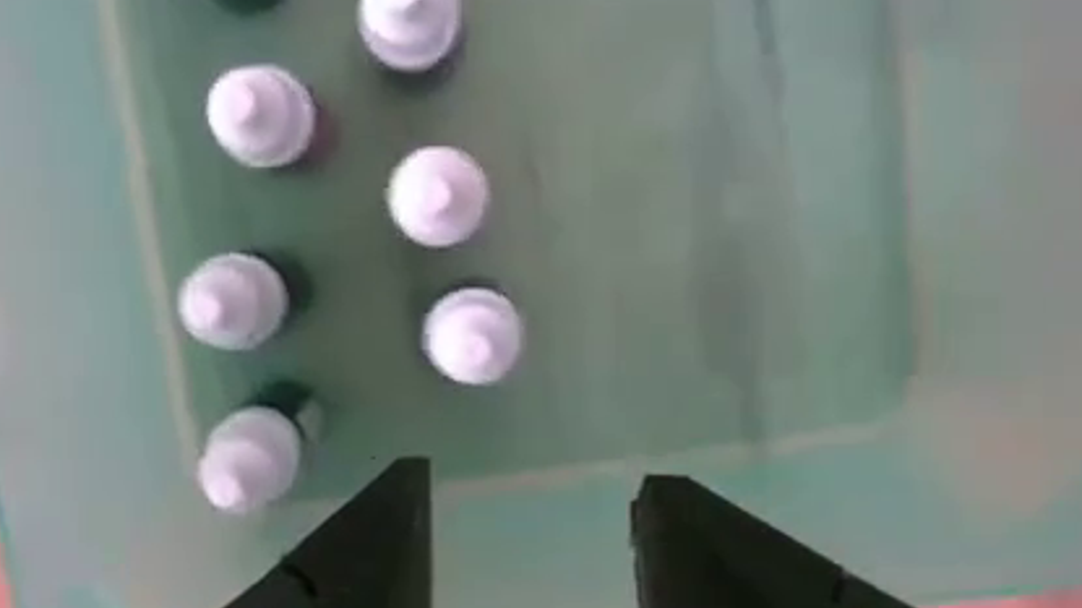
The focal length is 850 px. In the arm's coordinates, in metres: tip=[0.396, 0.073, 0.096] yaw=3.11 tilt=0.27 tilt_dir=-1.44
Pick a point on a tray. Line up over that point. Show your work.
Tray: at (981, 186)
Where the gripper would land: (528, 408)
Offset right in the picture ≈ 0.100 m
Offset up in the picture ≈ 0.049 m
Picture right, in the arm's axes = (cos(yaw), sin(yaw)) = (cos(3.11), sin(3.11)) = (-1.000, 0.032)
Picture up, in the arm's axes = (-sin(yaw), cos(yaw)) = (-0.032, -1.000)
Move = offset right × picture right + offset up × picture up = 0.100 × (-1.000, 0.032) + 0.049 × (-0.032, -1.000) = (-0.102, -0.046) m
Target = tip + move = (0.396, 0.073) + (-0.102, -0.046) = (0.294, 0.027) m
Distance to move = √((-0.102)² + (-0.046)²) = 0.112 m
Lined up before the move (within 0.02 m)? 0.112 ≥ 0.02, so no
